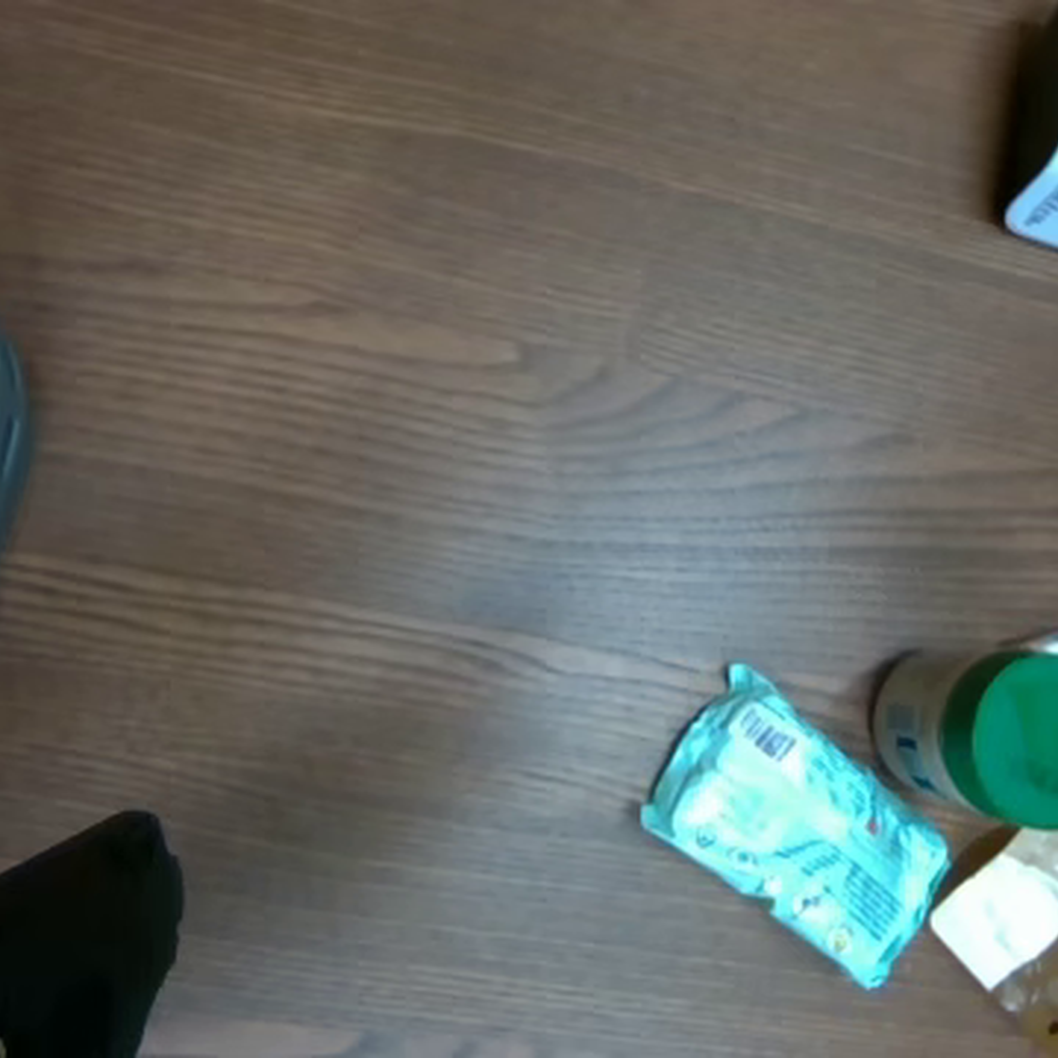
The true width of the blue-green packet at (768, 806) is 7 cm.
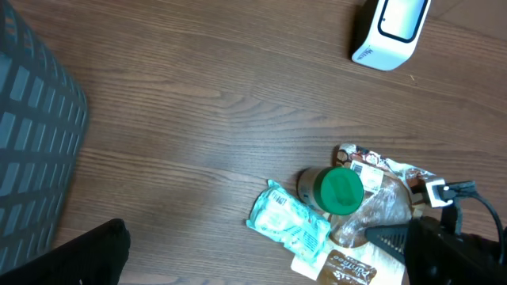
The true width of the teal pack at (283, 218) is 7 cm.
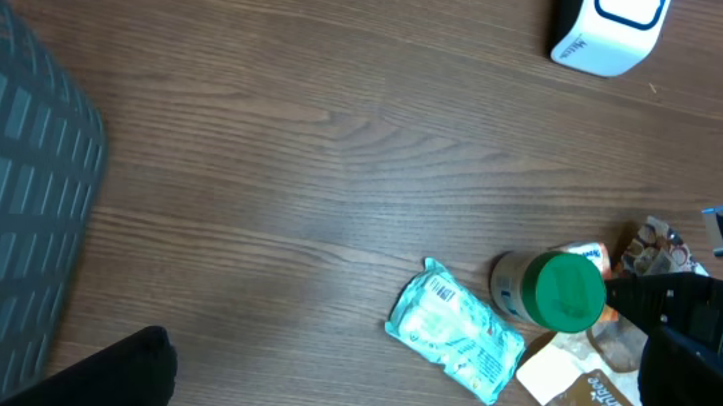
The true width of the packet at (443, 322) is 7 cm.
